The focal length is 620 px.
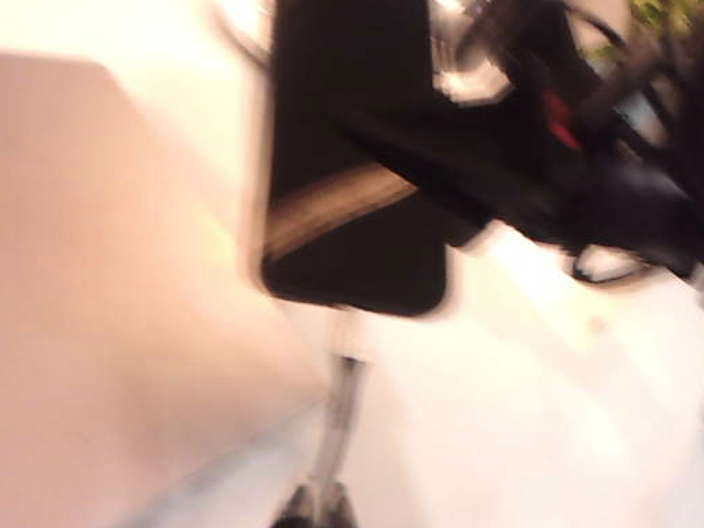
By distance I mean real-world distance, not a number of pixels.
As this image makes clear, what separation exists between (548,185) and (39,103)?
0.244m

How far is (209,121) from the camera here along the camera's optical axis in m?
0.428

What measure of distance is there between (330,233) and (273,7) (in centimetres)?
9.4

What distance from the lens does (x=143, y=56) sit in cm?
42.8

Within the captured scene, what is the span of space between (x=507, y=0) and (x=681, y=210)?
0.400ft

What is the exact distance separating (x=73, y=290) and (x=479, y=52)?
21.4 cm

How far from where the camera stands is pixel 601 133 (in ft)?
0.834

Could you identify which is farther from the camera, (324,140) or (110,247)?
(110,247)

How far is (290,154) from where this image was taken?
0.226 metres

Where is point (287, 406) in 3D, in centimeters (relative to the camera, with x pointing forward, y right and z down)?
(29.0, -3.0, 6.6)

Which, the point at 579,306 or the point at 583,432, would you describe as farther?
the point at 579,306

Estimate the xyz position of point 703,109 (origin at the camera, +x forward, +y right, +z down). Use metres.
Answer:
(0.251, 0.144, -0.064)

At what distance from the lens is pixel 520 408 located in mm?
448

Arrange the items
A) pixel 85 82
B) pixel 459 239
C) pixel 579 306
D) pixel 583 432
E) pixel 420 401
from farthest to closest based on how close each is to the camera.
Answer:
pixel 579 306 > pixel 583 432 > pixel 420 401 > pixel 85 82 > pixel 459 239

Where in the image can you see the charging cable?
(339, 409)

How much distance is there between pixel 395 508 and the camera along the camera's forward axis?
12.52 inches

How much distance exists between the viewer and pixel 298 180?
225 millimetres

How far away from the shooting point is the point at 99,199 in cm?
29.6
